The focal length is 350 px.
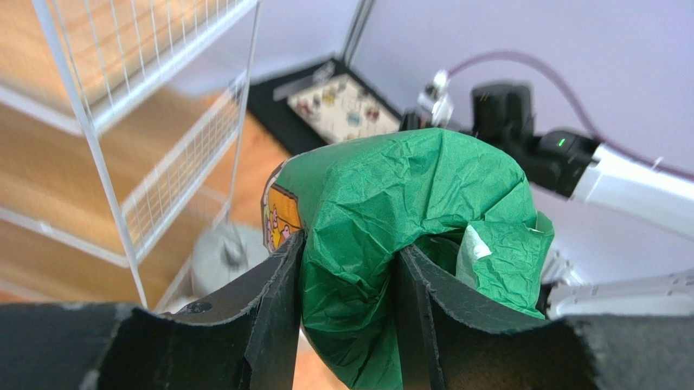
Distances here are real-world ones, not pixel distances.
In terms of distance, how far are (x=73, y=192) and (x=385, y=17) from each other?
2.664 feet

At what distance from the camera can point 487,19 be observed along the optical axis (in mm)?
751

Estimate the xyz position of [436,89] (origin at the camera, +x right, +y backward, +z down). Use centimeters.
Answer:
(12.9, -53.6, -16.7)

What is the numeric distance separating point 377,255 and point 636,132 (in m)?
0.808

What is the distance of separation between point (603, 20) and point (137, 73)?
2.561 feet

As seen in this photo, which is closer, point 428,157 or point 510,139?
point 428,157

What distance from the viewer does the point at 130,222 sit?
26.9cm

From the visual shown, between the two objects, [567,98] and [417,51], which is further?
[417,51]

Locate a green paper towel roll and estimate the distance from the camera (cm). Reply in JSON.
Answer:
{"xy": [407, 187], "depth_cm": 12.2}

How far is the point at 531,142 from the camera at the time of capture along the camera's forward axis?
441mm

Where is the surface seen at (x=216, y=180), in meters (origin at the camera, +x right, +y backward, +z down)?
(-0.245, -0.637, -0.032)

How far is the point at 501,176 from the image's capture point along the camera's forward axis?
0.139 metres

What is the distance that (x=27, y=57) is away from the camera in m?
0.164

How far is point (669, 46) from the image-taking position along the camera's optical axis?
1.979 ft

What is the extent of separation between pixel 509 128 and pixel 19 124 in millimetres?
507

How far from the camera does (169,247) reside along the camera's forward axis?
532mm

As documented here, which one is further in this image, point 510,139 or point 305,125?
point 305,125

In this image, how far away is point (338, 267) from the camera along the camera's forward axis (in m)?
0.113
